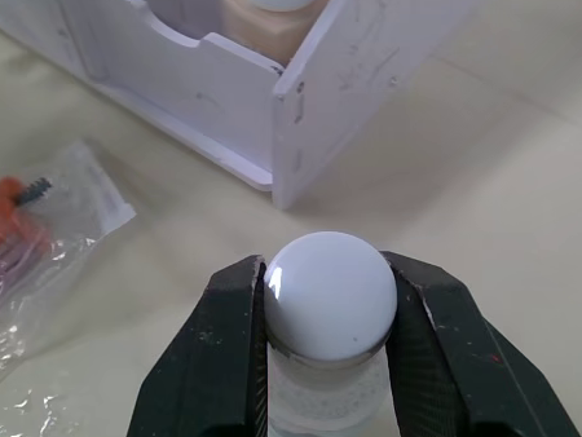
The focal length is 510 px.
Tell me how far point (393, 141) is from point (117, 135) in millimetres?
130

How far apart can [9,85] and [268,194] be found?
0.490 feet

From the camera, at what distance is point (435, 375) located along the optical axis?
2.61 inches

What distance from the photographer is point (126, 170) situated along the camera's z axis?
22.7 centimetres

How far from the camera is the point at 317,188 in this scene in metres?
0.225

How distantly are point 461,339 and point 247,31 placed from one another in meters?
0.146

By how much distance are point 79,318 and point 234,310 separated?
136mm

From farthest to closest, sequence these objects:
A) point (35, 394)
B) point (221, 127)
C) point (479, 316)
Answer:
point (221, 127) → point (35, 394) → point (479, 316)

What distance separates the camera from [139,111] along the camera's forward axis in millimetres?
236

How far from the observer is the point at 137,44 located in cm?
20.6

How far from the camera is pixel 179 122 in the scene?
227mm

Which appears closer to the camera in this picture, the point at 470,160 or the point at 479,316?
the point at 479,316

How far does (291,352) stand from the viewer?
0.080 m

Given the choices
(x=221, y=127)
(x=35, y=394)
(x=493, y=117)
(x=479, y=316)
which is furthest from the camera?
(x=493, y=117)

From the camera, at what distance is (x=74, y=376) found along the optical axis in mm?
176

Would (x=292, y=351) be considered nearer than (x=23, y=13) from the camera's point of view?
Yes

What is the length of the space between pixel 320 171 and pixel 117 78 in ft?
0.350

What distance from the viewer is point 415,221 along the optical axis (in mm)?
216

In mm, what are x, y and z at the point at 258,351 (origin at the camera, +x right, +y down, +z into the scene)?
(-5, 19, 72)

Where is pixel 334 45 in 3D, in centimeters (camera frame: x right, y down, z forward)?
(1.5, -5.9, 17.3)

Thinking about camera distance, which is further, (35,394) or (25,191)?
(25,191)

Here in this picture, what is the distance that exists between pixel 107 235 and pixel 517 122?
19.7 centimetres

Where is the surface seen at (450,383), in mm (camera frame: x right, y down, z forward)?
(19, 20, 62)
